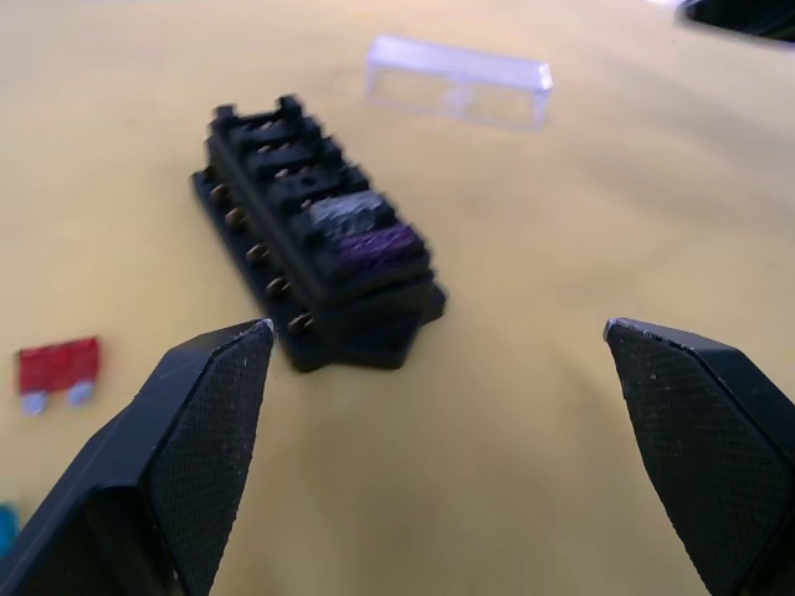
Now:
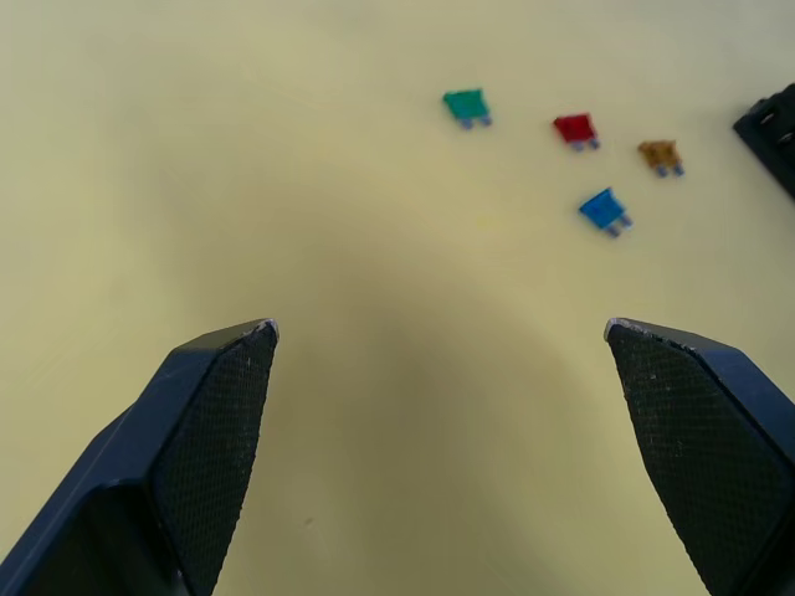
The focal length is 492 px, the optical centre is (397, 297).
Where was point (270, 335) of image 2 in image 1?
on the gripper
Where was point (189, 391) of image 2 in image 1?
on the gripper
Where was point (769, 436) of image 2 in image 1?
on the gripper
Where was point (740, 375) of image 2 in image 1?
on the gripper
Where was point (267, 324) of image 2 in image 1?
on the gripper
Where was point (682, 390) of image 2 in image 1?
on the gripper
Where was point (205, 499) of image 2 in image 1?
on the gripper
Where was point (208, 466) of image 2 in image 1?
on the gripper
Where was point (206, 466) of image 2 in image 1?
on the gripper
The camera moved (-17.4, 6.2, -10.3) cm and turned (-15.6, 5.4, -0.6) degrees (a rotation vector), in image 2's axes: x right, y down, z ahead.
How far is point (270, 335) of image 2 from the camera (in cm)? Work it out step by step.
Match in image 1: it moves with the camera, so can't triangulate
Depth ≈ 9.8 cm
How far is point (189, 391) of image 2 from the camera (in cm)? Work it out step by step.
Match in image 1: it moves with the camera, so can't triangulate
Depth ≈ 6.5 cm
